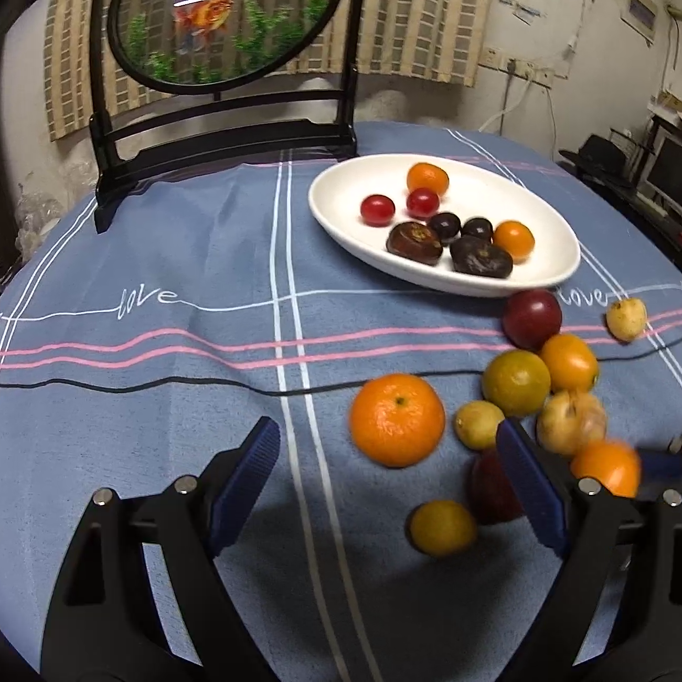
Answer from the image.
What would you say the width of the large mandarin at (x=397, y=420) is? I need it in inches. Around 1.7 inches
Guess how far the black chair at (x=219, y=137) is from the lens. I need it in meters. Around 0.321 meters
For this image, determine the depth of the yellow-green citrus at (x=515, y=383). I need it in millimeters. Around 151 millimeters
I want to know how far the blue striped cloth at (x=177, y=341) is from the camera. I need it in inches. Around 6.3 inches
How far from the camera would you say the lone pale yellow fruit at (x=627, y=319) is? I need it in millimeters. Around 210 millimeters
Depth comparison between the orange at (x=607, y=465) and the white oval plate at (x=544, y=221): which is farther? The white oval plate
